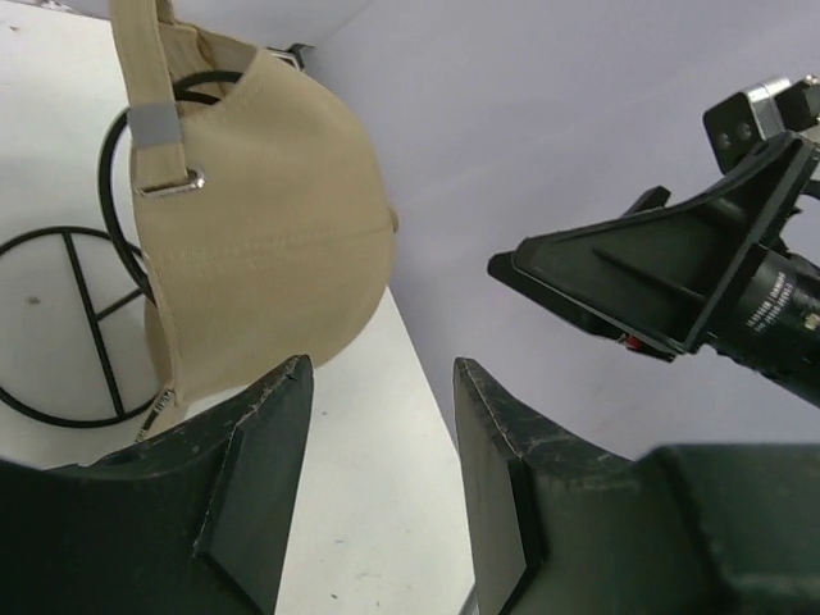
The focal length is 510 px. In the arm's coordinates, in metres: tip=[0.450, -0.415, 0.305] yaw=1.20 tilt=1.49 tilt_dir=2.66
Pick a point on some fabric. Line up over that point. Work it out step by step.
Fabric: pixel (269, 262)
Where the gripper would land: (14, 486)
Gap right in the image ≈ -0.006 m (measured parallel to the ground, though from here the point appears right of the landing spot)
Gap up in the image ≈ 0.062 m
Image right, in the arm's axes = (cos(yaw), sin(yaw)) = (cos(1.20), sin(1.20)) = (0.362, 0.932)
Image up, in the arm's axes = (-sin(yaw), cos(yaw)) = (-0.932, 0.362)
Move = gap right × image right + gap up × image up = -0.006 × (0.362, 0.932) + 0.062 × (-0.932, 0.362) = (-0.060, 0.017) m
New position = tip + move = (0.450, -0.415) + (-0.060, 0.017) = (0.390, -0.398) m
Length of the move = √((-0.060)² + 0.017²) = 0.062 m
Lined up to begin with (within 0.02 m)? 0.062 ≥ 0.02, so no
